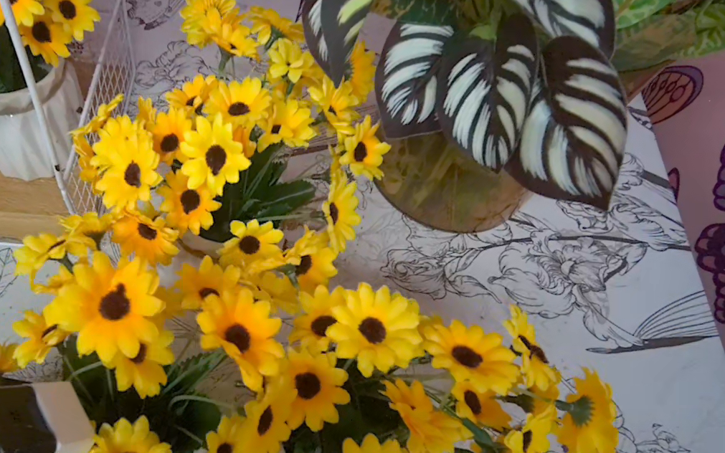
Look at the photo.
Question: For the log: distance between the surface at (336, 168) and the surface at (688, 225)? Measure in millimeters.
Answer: Roughly 409 mm

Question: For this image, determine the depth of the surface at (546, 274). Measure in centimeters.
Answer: Roughly 44.6 cm

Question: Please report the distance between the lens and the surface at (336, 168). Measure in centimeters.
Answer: Roughly 29.5 cm

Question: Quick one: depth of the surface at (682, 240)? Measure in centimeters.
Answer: Roughly 49.8 cm

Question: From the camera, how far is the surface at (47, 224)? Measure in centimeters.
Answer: Roughly 33.7 cm

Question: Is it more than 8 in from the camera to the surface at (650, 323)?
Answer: Yes

